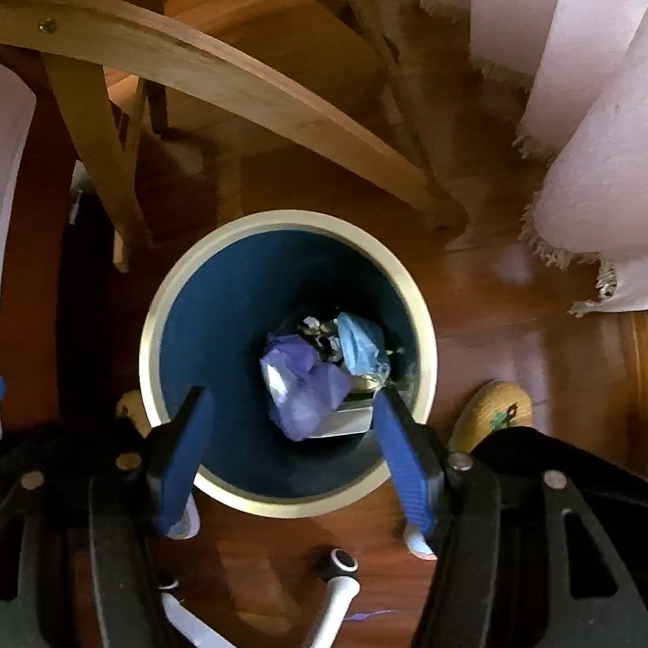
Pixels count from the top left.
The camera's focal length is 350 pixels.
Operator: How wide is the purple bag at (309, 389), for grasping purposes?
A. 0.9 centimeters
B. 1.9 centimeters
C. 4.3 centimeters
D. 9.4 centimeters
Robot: D
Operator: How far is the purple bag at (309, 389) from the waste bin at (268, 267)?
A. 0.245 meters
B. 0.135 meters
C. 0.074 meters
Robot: B
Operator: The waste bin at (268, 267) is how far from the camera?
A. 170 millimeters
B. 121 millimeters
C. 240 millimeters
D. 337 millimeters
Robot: D
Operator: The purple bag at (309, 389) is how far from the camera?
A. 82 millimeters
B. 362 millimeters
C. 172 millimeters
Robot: B
